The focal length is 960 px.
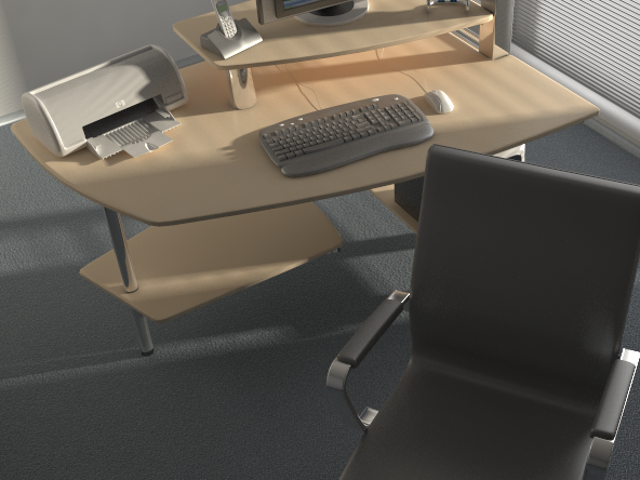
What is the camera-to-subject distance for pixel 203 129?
2816 millimetres

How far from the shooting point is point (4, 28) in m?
4.13

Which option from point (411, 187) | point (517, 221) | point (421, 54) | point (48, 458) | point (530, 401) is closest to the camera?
point (517, 221)

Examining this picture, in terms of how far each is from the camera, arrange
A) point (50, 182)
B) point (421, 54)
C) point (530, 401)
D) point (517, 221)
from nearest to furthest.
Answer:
point (517, 221)
point (530, 401)
point (421, 54)
point (50, 182)

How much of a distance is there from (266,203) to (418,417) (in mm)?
703

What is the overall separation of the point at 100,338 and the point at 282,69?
1.08 m

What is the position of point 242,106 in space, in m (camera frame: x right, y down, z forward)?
(-0.23, -0.40, 2.88)

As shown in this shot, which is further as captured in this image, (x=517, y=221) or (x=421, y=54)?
(x=421, y=54)

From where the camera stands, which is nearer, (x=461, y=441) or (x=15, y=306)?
(x=461, y=441)

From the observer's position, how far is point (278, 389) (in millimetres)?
2986

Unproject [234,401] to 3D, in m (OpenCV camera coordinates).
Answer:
(-0.26, 0.50, 2.96)

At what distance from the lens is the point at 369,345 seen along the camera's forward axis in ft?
6.68

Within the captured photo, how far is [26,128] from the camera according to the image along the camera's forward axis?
2.88 meters

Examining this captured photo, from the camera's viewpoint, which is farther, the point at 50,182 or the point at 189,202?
the point at 50,182

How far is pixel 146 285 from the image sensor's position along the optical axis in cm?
298

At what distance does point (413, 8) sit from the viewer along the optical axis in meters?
2.99

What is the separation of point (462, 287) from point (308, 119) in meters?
0.85

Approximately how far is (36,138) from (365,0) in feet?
3.58

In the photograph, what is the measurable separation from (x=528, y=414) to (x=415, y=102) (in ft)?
3.49

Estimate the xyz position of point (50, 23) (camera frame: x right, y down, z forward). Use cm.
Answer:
(-117, -94, 422)

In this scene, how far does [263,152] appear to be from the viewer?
2699mm

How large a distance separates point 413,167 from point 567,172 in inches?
25.8

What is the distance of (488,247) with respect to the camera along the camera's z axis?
6.88ft
